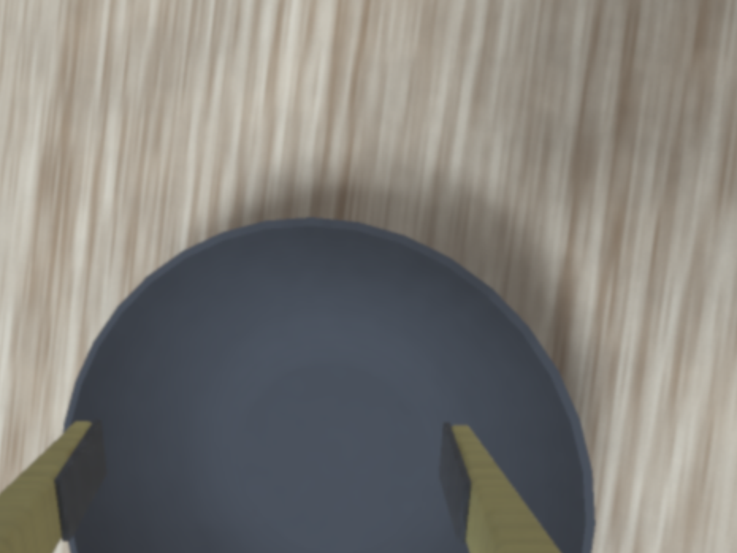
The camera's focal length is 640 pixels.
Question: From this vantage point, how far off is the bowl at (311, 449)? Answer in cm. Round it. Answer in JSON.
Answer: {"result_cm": 27}

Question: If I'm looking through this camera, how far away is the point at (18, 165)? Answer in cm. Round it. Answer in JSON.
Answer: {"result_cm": 30}

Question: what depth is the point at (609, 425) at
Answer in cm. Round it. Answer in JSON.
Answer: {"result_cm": 25}

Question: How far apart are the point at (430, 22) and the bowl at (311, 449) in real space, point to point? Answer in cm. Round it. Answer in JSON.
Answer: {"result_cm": 18}

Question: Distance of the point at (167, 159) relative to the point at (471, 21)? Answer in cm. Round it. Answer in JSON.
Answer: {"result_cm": 14}

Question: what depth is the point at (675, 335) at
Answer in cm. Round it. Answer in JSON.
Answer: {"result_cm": 25}

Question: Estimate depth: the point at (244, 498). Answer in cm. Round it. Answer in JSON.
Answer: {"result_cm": 27}

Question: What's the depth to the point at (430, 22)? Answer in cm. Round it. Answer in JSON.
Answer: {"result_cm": 26}

